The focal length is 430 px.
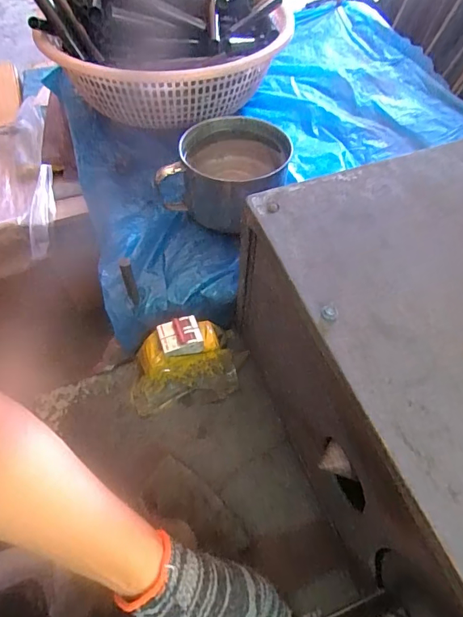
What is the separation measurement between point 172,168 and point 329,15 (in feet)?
2.17

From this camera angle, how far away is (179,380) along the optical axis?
50.5 cm

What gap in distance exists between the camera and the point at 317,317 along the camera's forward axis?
0.31 m

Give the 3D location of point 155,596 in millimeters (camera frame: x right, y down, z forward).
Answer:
(-50, 189, 298)

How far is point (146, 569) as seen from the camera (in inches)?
11.74

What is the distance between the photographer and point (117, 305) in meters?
0.48

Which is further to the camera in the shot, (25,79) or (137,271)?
(25,79)

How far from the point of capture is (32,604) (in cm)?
76.5

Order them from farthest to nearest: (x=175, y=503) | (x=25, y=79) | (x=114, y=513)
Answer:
(x=25, y=79), (x=175, y=503), (x=114, y=513)

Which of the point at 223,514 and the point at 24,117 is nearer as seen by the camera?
the point at 223,514

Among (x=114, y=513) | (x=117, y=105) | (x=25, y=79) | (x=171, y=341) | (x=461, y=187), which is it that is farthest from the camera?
(x=25, y=79)

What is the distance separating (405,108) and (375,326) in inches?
22.73

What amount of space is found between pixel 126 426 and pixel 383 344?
1.031ft

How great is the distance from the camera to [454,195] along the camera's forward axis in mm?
371

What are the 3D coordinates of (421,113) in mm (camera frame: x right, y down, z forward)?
(317, -326, 704)

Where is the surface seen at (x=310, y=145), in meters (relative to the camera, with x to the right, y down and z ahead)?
(0.123, -0.256, 0.660)

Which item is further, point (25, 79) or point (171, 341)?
point (25, 79)

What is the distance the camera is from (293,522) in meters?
0.44

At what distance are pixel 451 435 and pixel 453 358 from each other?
52mm

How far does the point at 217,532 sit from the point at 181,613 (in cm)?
12.3

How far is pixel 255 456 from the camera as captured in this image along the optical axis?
1.561 feet

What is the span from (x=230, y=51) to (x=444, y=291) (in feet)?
1.65

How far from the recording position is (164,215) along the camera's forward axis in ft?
1.86
